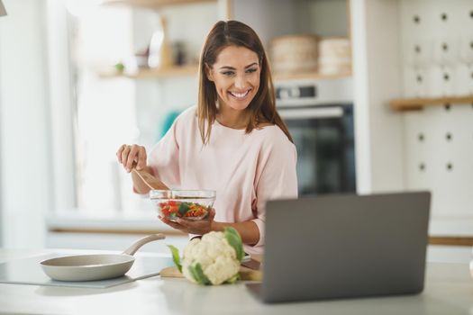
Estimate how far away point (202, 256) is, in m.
1.576
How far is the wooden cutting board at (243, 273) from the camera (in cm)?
166.2
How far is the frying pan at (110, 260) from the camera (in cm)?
171.0
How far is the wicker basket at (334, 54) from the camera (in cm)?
356.4
